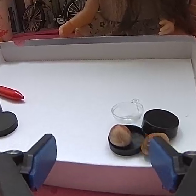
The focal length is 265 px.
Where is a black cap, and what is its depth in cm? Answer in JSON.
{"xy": [160, 123], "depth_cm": 22.8}
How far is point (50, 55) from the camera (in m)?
0.40
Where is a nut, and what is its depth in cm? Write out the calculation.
Location: (121, 135)
Edge pixels: (109, 132), (131, 139)
Apparent size = sqrt((131 - 109)**2 + (139 - 132)**2) = 23 px
True size ~ 2.0 cm
Depth = focal length * true size / apparent size = 265 * 2.0 / 23 = 23.0 cm
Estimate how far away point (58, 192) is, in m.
0.19
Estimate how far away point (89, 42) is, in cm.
37.6
